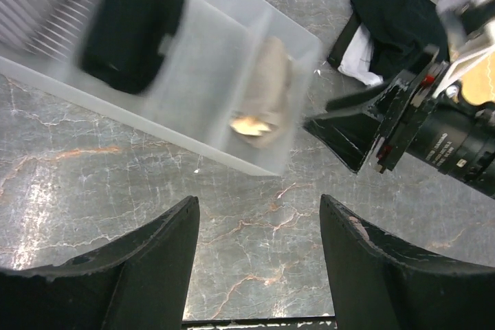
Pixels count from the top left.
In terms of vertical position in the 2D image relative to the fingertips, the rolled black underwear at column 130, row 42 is further up.
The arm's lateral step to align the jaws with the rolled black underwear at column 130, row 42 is 12.4 centimetres left.
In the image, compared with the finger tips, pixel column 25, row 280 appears lower.
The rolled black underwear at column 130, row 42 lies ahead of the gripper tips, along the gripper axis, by 19.3 centimetres.
